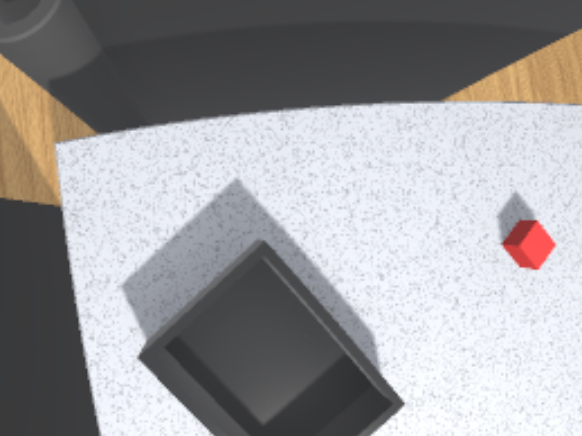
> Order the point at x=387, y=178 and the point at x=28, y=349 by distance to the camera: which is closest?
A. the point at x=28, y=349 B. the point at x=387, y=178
B.
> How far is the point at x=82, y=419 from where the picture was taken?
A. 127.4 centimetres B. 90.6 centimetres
B.
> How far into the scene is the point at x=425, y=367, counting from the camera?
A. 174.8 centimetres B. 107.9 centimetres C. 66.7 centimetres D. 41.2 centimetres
D.
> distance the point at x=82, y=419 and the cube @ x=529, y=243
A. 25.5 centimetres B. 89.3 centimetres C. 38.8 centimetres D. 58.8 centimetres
B.
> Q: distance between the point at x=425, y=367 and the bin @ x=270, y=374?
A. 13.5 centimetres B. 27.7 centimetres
A.
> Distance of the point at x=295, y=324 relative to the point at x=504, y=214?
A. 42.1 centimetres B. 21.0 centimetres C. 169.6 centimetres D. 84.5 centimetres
B.
